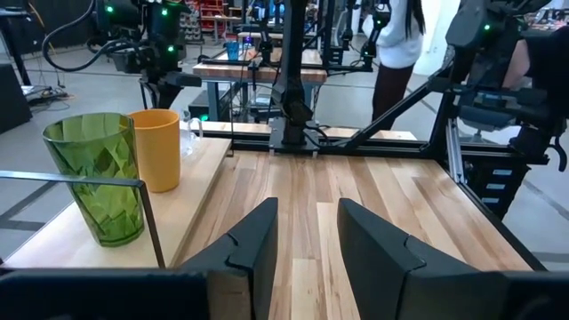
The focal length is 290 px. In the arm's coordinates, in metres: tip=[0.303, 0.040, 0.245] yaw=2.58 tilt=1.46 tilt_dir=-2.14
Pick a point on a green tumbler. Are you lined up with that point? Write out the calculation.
Green tumbler: at (85, 132)
Going straight down, the gripper lands: below the picture
Gap right in the picture ≈ -0.262 m
Gap up in the picture ≈ 0.247 m
Picture right, in the arm's axes = (cos(yaw), sin(yaw)) = (cos(2.58), sin(2.58)) = (-0.846, 0.533)
Picture up, in the arm's axes = (-sin(yaw), cos(yaw)) = (-0.533, -0.846)
Move = gap right * picture right + gap up * picture up = -0.262 * (-0.846, 0.533) + 0.247 * (-0.533, -0.846) = (0.090, -0.349) m
New position = tip + move = (0.303, 0.040) + (0.090, -0.349) = (0.393, -0.309) m
Length of the move = sqrt(0.090^2 + (-0.349)^2) = 0.360 m
Lined up (within 0.02 m)? 0.360 >= 0.02, so no
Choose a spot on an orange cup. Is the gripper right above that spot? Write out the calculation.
Orange cup: at (153, 172)
Going straight down, the gripper lands: below the picture
Gap right in the picture ≈ -0.219 m
Gap up in the picture ≈ 0.311 m
Picture right, in the arm's axes = (cos(yaw), sin(yaw)) = (cos(2.58), sin(2.58)) = (-0.846, 0.533)
Picture up, in the arm's axes = (-sin(yaw), cos(yaw)) = (-0.533, -0.846)
Move = gap right * picture right + gap up * picture up = -0.219 * (-0.846, 0.533) + 0.311 * (-0.533, -0.846) = (0.020, -0.380) m
New position = tip + move = (0.303, 0.040) + (0.020, -0.380) = (0.323, -0.340) m
Length of the move = sqrt(0.020^2 + (-0.380)^2) = 0.381 m
Lined up (within 0.02 m)? 0.381 >= 0.02, so no
